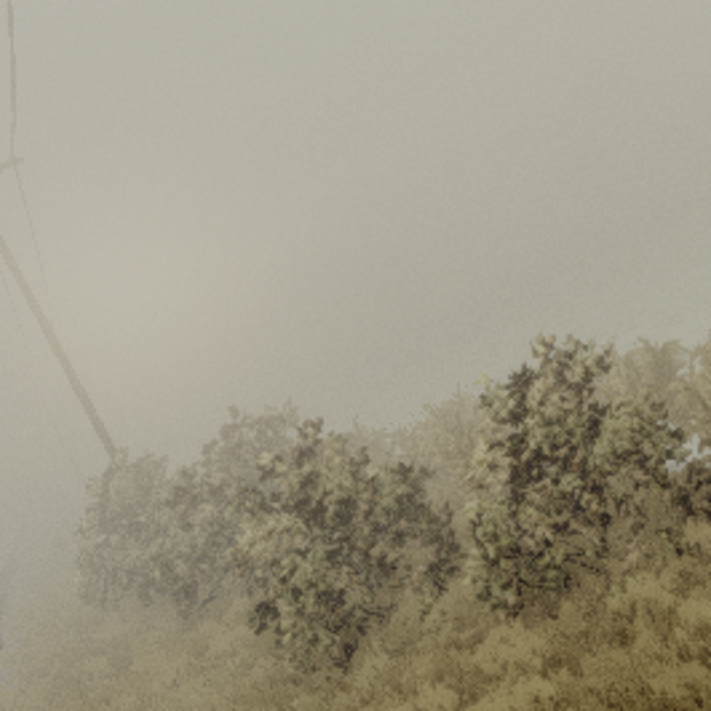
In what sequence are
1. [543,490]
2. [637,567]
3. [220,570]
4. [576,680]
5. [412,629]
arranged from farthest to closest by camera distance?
[220,570] > [412,629] > [543,490] > [637,567] > [576,680]

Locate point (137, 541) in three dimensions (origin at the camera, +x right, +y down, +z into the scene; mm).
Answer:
(-4995, 4481, 20556)

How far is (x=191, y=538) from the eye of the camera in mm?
16691

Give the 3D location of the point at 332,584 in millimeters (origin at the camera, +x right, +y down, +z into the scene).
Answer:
(-251, 2904, 10575)

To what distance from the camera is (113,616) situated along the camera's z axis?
20837 millimetres

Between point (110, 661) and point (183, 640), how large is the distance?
158 cm

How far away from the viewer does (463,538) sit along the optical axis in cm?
1298

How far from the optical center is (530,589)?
29.9ft

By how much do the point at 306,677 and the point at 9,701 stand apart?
364 inches

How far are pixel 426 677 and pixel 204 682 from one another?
5.64 metres

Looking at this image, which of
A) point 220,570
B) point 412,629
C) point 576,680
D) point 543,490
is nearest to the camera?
point 576,680

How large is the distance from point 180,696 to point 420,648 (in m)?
4.72

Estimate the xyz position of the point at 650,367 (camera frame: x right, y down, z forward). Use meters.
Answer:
(4.88, 0.24, 13.61)

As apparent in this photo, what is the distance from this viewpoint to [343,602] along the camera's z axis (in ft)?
38.7

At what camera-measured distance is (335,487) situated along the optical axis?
1082 centimetres

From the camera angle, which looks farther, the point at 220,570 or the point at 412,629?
the point at 220,570

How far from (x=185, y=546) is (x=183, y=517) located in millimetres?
622

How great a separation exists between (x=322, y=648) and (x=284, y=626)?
1.82 ft
